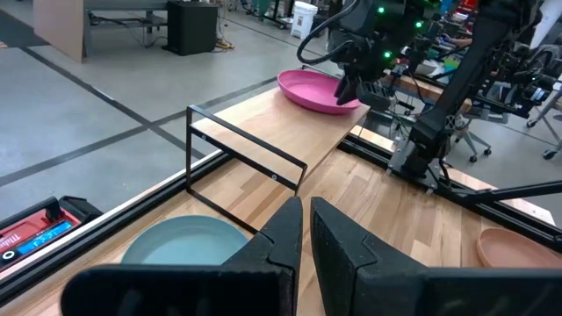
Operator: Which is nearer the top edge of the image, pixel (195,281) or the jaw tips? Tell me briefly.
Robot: The jaw tips are nearer the top of the image than pixel (195,281).
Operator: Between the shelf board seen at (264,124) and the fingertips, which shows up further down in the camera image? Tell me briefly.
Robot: The fingertips are further down in the camera image.
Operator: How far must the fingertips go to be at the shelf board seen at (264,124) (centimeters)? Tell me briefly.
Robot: 39.9 cm.
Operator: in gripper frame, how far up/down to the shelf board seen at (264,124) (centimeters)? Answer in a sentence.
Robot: You'd move 5.5 cm down.
